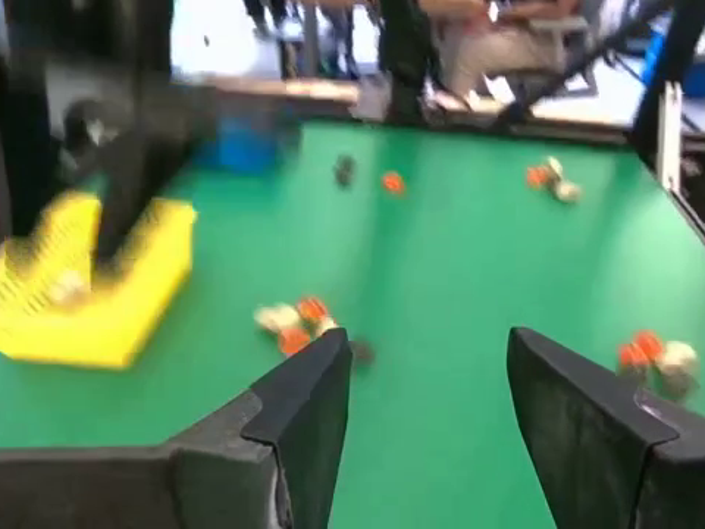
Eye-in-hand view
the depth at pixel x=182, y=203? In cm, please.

It's 56.1 centimetres away.

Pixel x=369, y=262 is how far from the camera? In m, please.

I'd estimate 0.478 metres.

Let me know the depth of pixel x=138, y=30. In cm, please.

It's roughly 20.5 centimetres from the lens.

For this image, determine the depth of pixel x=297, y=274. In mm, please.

The depth is 462 millimetres.

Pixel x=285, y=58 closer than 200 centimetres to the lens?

nope

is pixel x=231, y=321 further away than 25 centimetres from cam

yep

